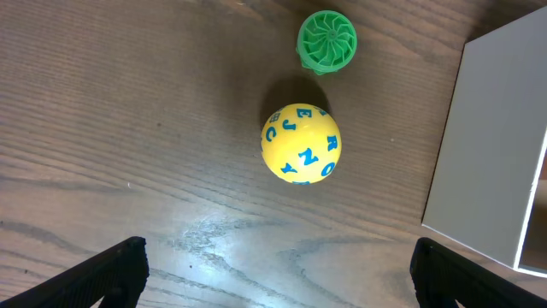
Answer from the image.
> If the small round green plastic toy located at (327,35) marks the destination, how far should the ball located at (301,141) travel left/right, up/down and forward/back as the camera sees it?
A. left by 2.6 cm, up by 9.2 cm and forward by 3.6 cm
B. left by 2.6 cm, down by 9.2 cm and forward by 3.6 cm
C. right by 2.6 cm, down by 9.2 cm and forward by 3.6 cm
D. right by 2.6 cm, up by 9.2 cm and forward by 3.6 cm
D.
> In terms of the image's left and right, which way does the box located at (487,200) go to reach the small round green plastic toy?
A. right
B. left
B.
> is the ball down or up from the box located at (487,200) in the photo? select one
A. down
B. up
B.
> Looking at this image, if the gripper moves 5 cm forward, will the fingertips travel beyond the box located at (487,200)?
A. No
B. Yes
A.
